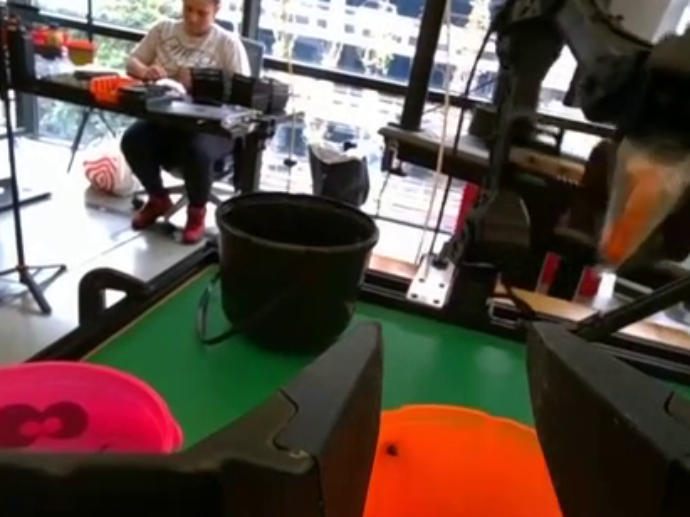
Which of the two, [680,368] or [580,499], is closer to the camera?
[580,499]

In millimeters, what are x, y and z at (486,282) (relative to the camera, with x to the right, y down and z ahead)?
(182, 31, 686)

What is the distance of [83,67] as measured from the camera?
7.500 ft

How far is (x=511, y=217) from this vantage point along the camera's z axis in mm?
649

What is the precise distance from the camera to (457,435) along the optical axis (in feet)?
1.078

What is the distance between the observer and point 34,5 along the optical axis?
3.364m

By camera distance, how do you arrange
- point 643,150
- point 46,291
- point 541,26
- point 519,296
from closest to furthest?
point 643,150 → point 541,26 → point 519,296 → point 46,291

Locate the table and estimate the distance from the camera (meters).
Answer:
(433, 346), 0.647 meters

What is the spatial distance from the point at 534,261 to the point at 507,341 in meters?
0.384

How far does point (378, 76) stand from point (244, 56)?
0.803 metres

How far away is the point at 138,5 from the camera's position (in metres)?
3.276

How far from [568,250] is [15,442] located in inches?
34.89

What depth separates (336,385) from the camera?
7.7 cm

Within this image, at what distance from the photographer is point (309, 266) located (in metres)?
0.532

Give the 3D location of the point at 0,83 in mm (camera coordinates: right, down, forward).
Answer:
(-1260, -646, 2082)

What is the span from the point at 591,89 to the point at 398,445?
318mm

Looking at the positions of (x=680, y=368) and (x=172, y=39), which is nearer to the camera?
(x=680, y=368)

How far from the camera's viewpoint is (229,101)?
219.8 cm
